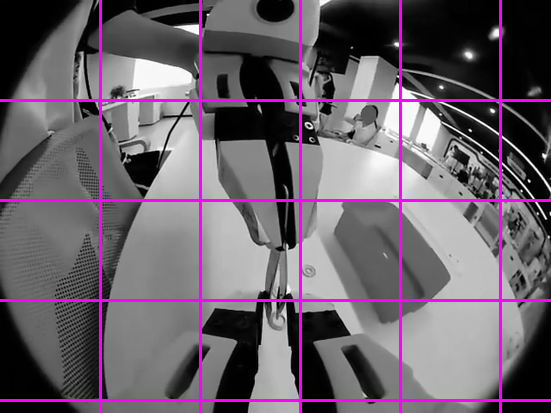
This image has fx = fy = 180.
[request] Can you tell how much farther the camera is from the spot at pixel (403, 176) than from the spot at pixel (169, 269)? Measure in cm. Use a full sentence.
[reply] From the viewpoint, the spot at pixel (403, 176) is farther than the spot at pixel (169, 269) by approximately 47.8 centimeters.
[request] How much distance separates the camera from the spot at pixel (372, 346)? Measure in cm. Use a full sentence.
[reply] The depth of the spot at pixel (372, 346) is 4.6 centimeters.
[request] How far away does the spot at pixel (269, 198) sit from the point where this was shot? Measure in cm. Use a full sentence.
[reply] The z-distance from the camera to the spot at pixel (269, 198) is 7.3 centimeters.
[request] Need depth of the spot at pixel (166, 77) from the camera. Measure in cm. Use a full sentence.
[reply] Seen from the camera, the spot at pixel (166, 77) lies at a depth of 260.3 centimeters.
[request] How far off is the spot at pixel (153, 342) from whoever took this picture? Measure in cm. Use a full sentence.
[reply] From the viewpoint of this photo, the spot at pixel (153, 342) is 9.5 centimeters away.
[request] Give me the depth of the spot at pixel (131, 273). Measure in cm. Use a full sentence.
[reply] Seen from the camera, the spot at pixel (131, 273) lies at a depth of 13.6 centimeters.
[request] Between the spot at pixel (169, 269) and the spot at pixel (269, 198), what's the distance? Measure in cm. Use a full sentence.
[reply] A string stretched from the spot at pixel (169, 269) to the spot at pixel (269, 198) would measure 15.2 centimeters.
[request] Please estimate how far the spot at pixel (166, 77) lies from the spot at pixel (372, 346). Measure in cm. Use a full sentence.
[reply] The estimated distance from the spot at pixel (372, 346) to the spot at pixel (166, 77) is 460.1 centimeters.
